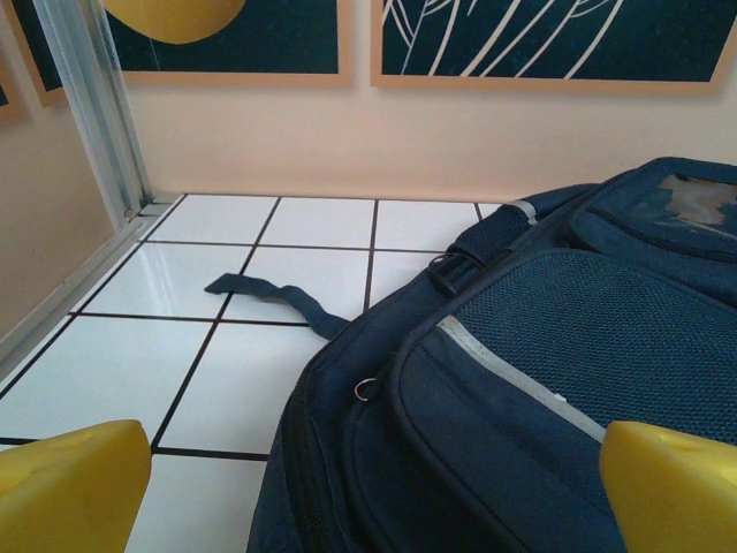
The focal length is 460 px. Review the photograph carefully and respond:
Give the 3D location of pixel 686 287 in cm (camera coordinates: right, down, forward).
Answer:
(15.2, 0.4, 21.3)

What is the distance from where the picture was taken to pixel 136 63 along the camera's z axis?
44.5 cm

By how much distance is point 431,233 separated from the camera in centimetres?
40.9

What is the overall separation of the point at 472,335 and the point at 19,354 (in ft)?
0.900

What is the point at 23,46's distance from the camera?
37.4cm

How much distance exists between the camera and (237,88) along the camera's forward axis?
452 millimetres

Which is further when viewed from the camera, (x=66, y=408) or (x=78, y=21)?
(x=78, y=21)

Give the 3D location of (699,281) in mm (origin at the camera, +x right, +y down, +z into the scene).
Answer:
(163, 1, 221)

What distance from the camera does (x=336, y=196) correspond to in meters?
0.506

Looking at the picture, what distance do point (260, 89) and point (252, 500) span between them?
0.385 metres

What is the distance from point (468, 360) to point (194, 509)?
0.137 metres

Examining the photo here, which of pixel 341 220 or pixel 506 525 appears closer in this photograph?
pixel 506 525

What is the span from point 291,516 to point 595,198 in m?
0.266

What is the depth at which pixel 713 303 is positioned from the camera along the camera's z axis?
0.204 metres

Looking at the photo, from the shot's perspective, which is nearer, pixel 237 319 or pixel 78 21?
pixel 237 319

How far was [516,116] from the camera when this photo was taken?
44.9 cm

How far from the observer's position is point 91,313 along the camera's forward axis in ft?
1.024
